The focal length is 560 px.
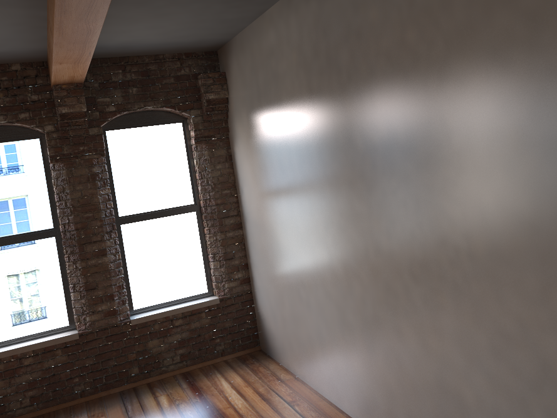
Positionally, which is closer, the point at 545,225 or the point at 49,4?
the point at 545,225

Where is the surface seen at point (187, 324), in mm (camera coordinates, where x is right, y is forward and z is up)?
(-982, 6092, -1234)

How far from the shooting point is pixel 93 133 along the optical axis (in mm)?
5614

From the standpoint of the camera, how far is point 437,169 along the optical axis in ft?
9.78

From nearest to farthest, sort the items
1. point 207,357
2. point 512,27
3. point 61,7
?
point 512,27 → point 61,7 → point 207,357

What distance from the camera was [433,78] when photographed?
9.41 feet

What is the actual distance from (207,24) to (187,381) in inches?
139

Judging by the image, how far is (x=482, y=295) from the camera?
2841 millimetres

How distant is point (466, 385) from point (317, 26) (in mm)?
2531

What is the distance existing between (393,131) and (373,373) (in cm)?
182

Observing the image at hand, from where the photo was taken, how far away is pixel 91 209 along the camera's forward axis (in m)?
5.67

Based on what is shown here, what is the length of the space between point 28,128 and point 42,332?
205 centimetres

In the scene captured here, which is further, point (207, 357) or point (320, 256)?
point (207, 357)

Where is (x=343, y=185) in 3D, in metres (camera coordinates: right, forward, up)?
(0.46, 3.98, 0.17)

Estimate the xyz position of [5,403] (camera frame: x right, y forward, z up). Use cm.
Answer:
(-258, 546, -183)

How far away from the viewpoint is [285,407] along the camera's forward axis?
489cm

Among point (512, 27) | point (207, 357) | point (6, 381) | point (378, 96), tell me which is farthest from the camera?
point (207, 357)

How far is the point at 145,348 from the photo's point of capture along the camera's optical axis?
5.94m

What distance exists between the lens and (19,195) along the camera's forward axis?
220 inches

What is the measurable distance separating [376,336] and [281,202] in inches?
65.2

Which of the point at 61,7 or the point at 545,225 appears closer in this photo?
the point at 545,225

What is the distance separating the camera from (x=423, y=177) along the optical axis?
122 inches

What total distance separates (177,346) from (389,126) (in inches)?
149
